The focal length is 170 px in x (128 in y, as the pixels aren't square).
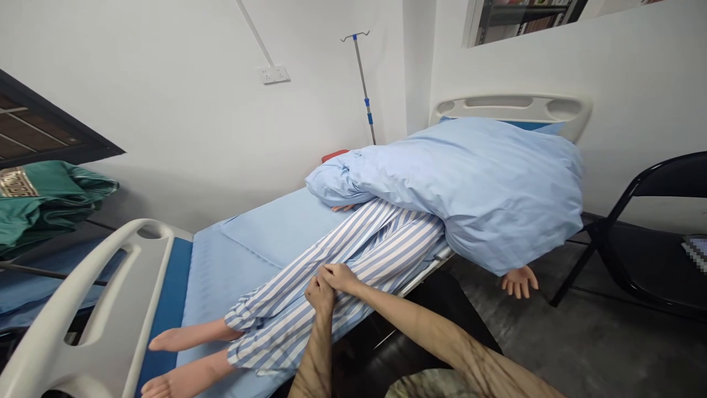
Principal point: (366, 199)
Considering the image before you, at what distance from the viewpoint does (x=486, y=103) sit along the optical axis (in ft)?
3.558

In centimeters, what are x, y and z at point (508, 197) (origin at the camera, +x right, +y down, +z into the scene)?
(34.5, -0.8, 41.8)

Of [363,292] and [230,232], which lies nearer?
[363,292]

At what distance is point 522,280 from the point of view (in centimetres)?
63.3

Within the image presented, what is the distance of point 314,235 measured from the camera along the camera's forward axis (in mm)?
765

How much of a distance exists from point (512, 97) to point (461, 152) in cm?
92.5

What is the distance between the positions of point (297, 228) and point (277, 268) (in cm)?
23.2

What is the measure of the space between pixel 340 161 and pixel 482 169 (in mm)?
559

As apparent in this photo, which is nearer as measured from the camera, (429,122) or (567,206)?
(567,206)

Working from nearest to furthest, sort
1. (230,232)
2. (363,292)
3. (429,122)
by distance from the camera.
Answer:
(363,292), (230,232), (429,122)

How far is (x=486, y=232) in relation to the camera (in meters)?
0.435

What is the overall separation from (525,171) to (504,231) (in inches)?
8.26

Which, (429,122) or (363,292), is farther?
(429,122)

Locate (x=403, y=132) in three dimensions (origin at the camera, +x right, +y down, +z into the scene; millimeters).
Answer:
(319, -756, 1477)

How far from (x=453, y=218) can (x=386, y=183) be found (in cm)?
24.3

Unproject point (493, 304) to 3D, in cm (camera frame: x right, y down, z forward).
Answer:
(70.6, 77.0, 95.6)

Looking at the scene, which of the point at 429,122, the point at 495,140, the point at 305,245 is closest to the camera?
the point at 495,140

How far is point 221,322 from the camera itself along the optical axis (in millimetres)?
458

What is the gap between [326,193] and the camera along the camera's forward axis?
77.6cm

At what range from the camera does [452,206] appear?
44.5 cm

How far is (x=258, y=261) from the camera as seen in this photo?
702mm

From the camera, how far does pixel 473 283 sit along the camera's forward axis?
3.376 ft

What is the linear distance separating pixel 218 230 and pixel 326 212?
59.4 centimetres
